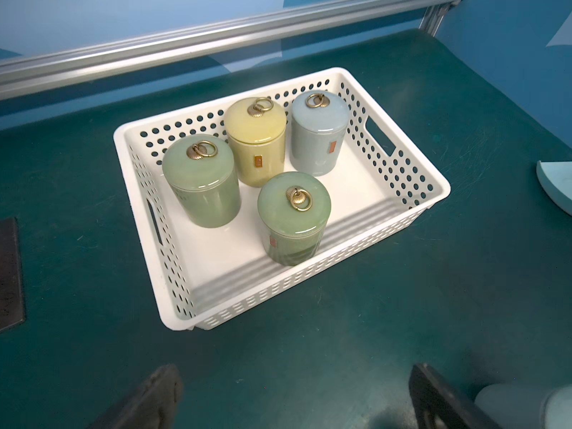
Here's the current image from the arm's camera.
Tell me how far into the scene the spot at column 562, row 357 sits, measured from the camera.
Answer:
26.4 centimeters
What distance is the white perforated basket at pixel column 440, row 186 from the camera at?
Answer:
28.4 centimeters
Work out how far the spot at column 211, row 260 is from the white perforated basket at pixel column 440, row 186.
Answer:
29.4 centimeters
What distance is the spot at column 485, row 60 from the camera at?
Answer:
55.6 centimeters
Are the camera and the spot at column 348, row 253 separated by more than 12 centimeters?
Answer:
yes
distance from camera to the spot at column 211, row 260?
Answer:
30.7 centimeters
Tell me if the spot at column 57, row 331 is beyond 12 centimeters from the camera.
Answer:
yes
